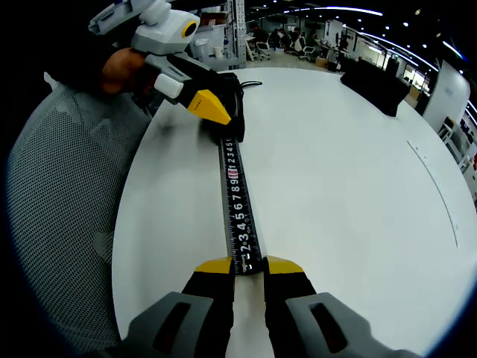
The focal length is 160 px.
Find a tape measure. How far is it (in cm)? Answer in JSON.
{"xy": [241, 231], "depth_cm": 12.5}
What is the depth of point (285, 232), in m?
0.138
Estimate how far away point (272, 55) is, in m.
3.547
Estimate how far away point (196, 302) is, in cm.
5.4
